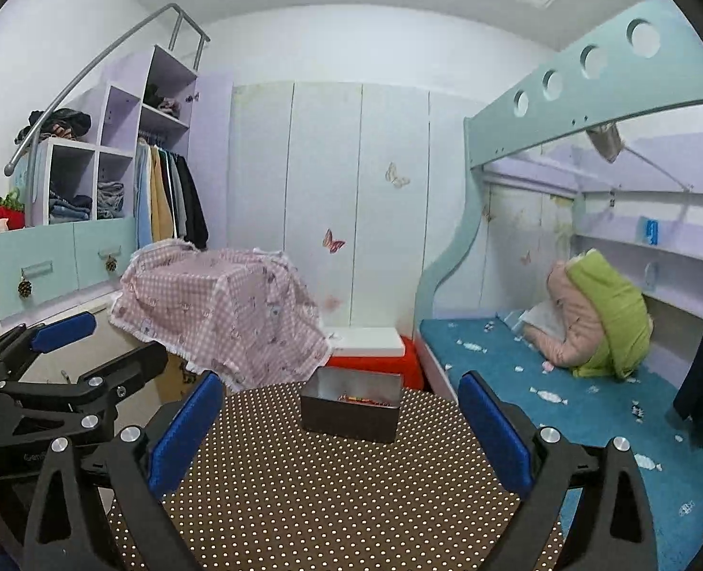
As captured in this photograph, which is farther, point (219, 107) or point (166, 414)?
point (219, 107)

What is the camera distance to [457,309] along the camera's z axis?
1716mm

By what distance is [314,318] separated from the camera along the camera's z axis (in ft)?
4.777

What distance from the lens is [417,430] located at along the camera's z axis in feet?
1.356

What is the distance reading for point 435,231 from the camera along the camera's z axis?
1627 millimetres

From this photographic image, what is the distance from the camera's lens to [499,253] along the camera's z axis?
1648 millimetres

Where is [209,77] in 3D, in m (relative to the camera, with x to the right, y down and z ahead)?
(-0.840, -1.271, 1.300)

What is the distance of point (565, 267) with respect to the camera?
1.182 meters

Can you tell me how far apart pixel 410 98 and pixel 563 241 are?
53.97 inches

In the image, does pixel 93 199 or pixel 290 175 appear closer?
pixel 93 199

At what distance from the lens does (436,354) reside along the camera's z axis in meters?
1.335

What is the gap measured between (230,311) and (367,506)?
2.561 feet

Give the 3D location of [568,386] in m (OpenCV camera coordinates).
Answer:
(0.907, 0.411, 0.928)

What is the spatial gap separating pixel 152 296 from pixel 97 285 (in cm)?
24.2

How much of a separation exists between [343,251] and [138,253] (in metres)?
1.063

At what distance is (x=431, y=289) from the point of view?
1674 millimetres

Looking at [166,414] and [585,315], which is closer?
[166,414]

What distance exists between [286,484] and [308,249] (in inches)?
56.05

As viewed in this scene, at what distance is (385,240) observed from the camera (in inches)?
64.46

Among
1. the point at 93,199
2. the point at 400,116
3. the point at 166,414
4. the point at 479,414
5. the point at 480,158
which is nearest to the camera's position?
the point at 166,414

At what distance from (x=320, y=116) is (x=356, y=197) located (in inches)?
20.68

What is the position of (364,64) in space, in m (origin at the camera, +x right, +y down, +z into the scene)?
(0.091, -1.328, 1.407)

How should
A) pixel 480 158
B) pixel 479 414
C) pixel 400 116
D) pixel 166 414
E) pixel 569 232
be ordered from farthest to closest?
pixel 569 232 > pixel 400 116 > pixel 480 158 > pixel 479 414 > pixel 166 414
